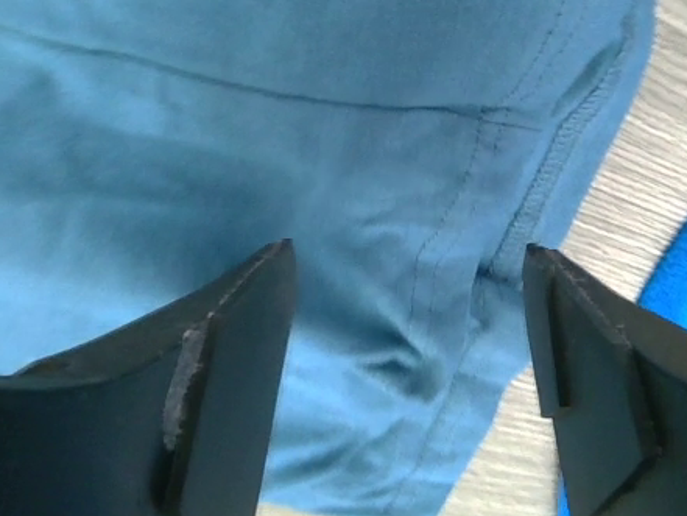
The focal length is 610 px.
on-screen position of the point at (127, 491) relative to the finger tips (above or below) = below
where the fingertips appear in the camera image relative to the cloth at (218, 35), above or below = below
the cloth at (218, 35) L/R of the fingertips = left
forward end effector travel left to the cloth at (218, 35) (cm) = 2.3
